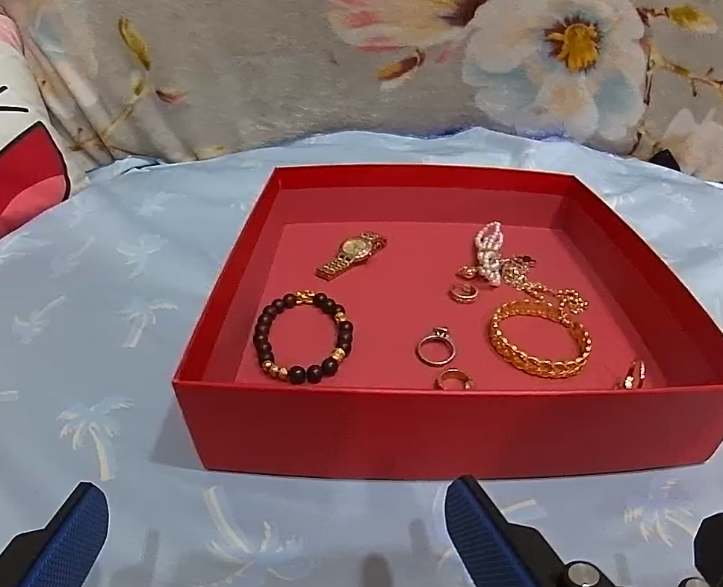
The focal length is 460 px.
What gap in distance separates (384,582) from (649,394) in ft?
0.374

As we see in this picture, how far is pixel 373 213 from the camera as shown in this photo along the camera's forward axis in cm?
35.8

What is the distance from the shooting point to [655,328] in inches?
9.00

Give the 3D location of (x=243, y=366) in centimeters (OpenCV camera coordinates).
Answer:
(-5.8, 3.6, 21.9)

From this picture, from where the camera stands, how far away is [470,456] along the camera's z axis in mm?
157

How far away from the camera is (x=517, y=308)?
0.849ft

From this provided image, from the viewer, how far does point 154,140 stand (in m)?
0.502

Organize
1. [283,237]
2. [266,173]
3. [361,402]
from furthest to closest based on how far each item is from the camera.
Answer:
[266,173] → [283,237] → [361,402]

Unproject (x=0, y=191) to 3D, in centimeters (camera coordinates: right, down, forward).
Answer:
(-35.3, -11.8, 35.0)

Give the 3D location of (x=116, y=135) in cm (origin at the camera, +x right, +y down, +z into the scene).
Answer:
(-29.4, -20.9, 49.5)

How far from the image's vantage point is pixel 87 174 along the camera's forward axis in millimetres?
495

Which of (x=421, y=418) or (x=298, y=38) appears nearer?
(x=421, y=418)

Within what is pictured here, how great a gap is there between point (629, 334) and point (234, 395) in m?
0.231

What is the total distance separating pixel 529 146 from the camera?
1.349ft

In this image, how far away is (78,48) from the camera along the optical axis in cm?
41.7

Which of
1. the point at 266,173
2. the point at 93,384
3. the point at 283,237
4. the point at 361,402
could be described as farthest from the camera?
the point at 266,173

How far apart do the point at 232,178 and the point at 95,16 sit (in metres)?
0.272

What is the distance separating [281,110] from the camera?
1.604ft

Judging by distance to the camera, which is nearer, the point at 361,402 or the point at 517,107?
the point at 361,402

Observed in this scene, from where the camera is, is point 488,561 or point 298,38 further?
point 298,38

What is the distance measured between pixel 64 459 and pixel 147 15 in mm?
459

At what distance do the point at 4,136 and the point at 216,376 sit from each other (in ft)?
1.317

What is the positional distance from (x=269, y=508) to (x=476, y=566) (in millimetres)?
91
